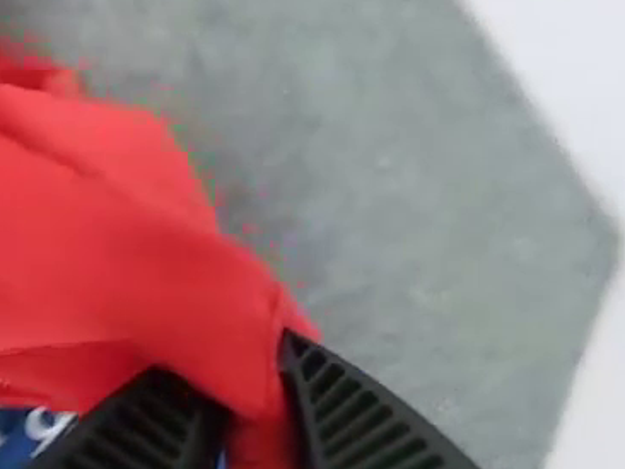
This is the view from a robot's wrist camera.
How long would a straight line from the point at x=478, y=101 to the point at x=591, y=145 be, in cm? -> About 11 centimeters
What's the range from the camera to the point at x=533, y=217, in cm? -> About 56 centimeters
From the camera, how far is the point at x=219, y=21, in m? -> About 0.37 meters
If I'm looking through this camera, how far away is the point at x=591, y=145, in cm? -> About 57 centimeters
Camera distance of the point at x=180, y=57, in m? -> About 0.36 meters
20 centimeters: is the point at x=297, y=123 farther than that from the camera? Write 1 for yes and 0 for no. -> 1
